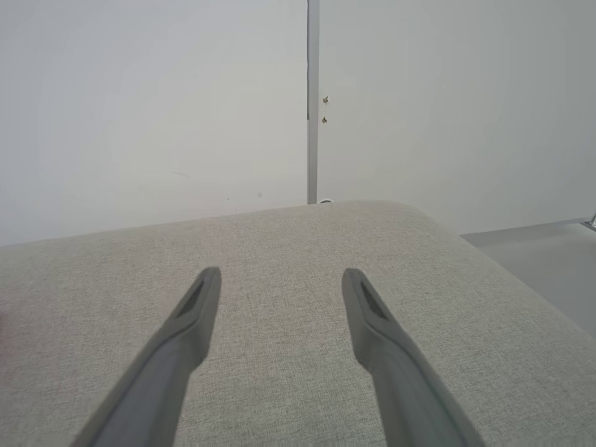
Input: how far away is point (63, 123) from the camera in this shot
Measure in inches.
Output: about 17.8 inches
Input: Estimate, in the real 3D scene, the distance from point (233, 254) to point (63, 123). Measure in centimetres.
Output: about 37.7 centimetres
